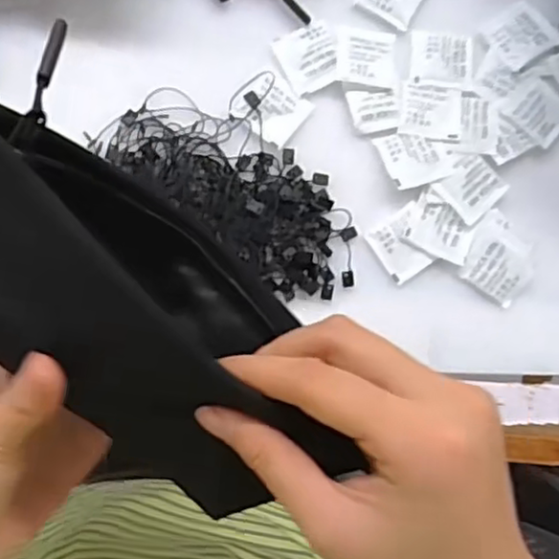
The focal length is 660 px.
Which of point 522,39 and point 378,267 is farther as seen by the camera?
point 522,39

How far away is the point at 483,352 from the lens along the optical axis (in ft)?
1.47

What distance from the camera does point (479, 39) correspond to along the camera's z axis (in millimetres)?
471

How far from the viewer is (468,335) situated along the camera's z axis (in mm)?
445

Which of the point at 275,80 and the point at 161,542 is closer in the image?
the point at 161,542

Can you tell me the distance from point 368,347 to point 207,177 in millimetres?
220

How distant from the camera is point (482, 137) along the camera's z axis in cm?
45.5

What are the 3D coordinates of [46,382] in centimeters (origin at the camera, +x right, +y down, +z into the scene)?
(-8.0, 3.5, 21.5)

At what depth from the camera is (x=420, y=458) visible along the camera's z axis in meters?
0.20

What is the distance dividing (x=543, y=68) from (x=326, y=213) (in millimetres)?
181

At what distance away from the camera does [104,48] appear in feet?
1.36

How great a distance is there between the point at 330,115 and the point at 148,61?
0.402 ft

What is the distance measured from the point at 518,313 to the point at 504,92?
0.15m

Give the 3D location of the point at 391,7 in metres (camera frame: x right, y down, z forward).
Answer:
(0.070, -0.179, 0.460)

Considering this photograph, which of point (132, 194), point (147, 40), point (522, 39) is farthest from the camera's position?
point (522, 39)

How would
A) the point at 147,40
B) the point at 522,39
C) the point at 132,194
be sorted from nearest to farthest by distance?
the point at 132,194
the point at 147,40
the point at 522,39

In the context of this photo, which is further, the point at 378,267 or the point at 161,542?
the point at 378,267

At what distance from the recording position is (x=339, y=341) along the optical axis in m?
0.23

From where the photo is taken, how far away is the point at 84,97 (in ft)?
1.33

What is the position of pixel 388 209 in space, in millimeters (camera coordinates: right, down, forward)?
(66, -44, 437)

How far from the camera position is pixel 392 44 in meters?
0.46

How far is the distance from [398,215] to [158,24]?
198 mm
